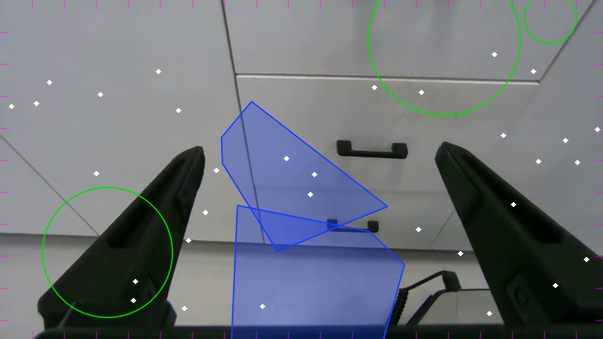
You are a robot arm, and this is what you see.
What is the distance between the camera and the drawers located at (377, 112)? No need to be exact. About 0.41 m
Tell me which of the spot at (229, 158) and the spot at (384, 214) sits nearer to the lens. The spot at (229, 158)
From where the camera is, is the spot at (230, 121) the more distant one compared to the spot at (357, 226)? No
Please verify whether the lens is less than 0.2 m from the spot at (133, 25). No
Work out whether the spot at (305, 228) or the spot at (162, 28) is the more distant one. The spot at (305, 228)
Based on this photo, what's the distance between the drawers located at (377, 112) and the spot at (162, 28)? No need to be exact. About 0.27 m
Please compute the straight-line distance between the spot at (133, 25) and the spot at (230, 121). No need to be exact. About 0.16 m
